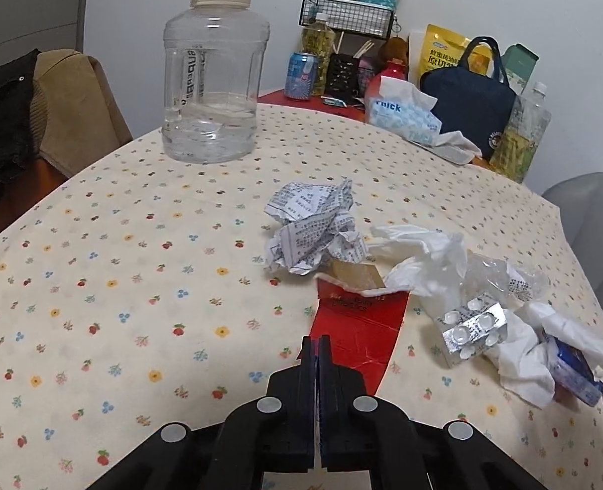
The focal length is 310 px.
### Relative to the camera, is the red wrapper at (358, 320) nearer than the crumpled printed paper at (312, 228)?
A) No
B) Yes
B

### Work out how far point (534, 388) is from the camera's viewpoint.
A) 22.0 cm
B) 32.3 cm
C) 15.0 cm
C

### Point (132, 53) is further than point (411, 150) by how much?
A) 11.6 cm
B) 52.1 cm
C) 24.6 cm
B

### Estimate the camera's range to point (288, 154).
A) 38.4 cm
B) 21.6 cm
A

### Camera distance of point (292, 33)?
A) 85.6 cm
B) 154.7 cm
A

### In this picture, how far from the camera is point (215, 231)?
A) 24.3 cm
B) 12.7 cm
A

